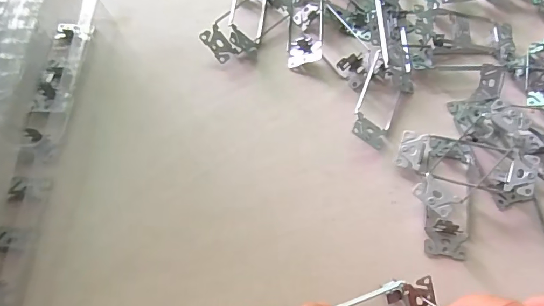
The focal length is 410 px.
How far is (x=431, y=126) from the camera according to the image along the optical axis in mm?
353

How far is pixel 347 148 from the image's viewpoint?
352mm

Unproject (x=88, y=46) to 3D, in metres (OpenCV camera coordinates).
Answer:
(-0.171, -0.100, 0.419)

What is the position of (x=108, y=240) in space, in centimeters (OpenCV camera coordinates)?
(-12.3, 6.7, 32.9)

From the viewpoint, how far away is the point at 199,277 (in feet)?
1.014

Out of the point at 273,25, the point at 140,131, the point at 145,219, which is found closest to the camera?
the point at 145,219

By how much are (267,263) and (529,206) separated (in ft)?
0.712

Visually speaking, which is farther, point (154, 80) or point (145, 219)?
point (154, 80)

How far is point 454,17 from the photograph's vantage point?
39.8 centimetres

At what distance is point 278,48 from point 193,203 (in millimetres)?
172

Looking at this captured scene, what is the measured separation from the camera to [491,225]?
310 millimetres

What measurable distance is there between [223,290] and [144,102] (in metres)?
0.187

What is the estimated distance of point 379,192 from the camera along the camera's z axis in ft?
1.089

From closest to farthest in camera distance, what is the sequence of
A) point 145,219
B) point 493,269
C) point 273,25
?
point 493,269, point 145,219, point 273,25

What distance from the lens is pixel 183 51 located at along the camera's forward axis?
41.6 centimetres

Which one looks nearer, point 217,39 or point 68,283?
point 68,283

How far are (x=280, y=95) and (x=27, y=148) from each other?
0.208 m

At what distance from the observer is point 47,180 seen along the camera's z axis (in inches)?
13.82

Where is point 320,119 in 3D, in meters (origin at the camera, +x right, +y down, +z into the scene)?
(0.044, -0.029, 0.367)

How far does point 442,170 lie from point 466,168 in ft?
0.068

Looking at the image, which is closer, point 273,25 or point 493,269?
point 493,269

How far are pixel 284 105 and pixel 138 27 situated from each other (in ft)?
0.572

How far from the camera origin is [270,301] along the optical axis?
0.292m
